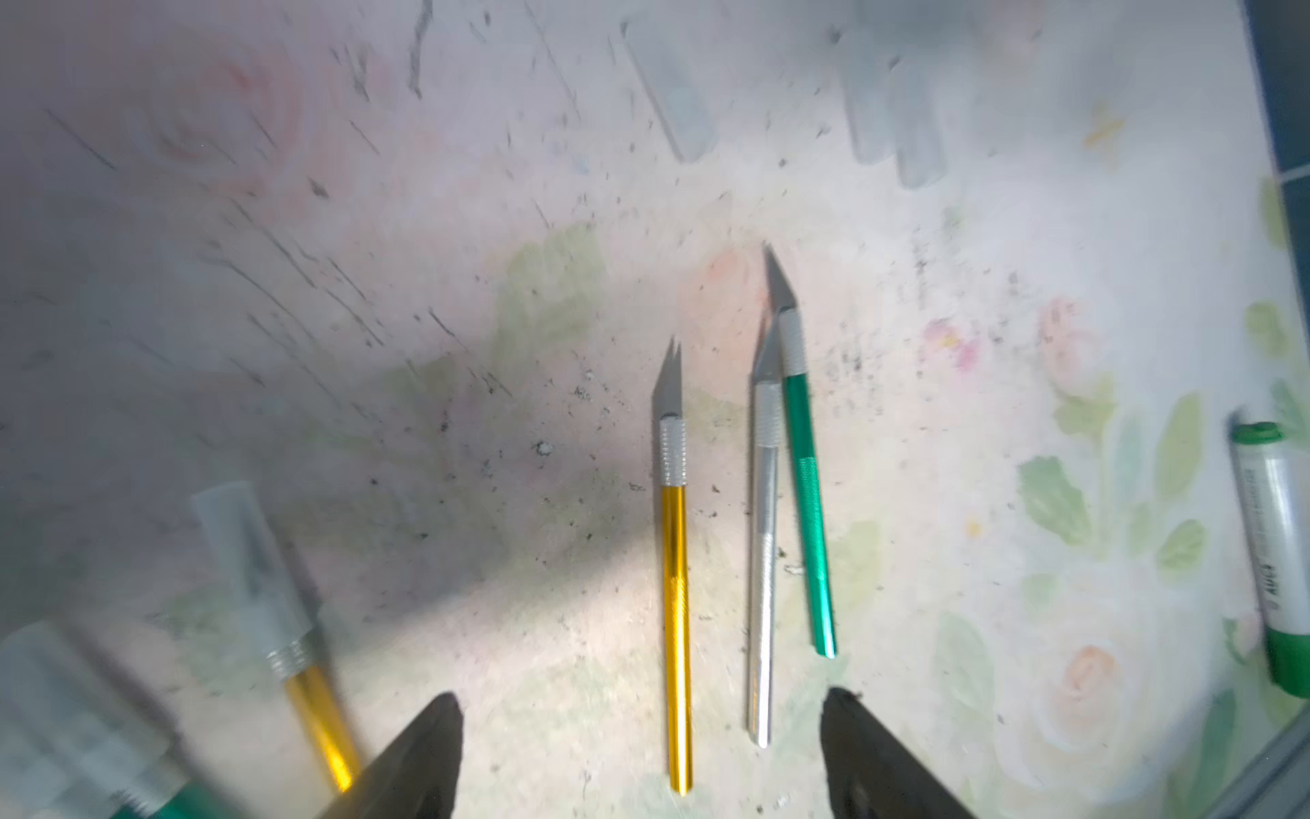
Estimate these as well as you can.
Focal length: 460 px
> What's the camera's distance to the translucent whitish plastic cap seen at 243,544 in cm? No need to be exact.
11
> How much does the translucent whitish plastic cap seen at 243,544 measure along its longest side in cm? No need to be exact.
4
